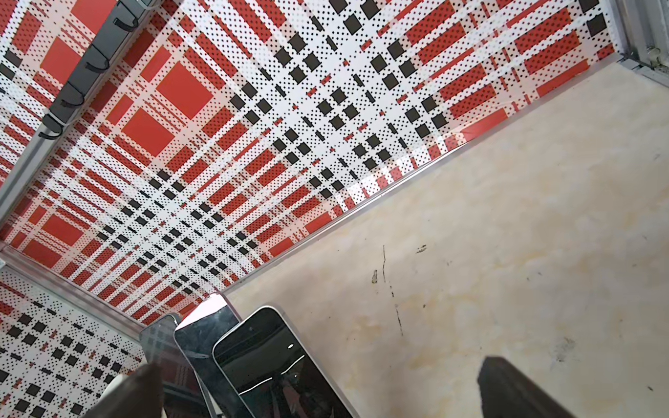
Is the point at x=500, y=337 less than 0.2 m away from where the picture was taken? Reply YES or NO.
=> NO
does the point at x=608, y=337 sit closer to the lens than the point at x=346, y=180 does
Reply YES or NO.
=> YES
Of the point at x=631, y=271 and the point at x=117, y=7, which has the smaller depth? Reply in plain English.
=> Looks like the point at x=631, y=271.
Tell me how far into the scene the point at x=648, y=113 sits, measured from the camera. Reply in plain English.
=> 0.361 m.
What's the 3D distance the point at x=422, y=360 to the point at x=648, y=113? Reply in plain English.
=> About 0.339 m.
